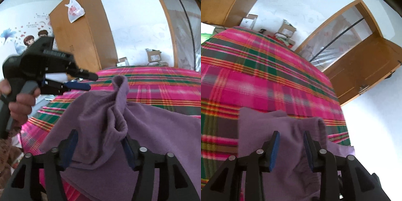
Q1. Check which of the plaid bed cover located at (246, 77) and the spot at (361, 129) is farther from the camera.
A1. the spot at (361, 129)

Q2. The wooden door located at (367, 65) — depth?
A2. approx. 109.3 centimetres

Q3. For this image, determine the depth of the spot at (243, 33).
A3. approx. 30.1 centimetres

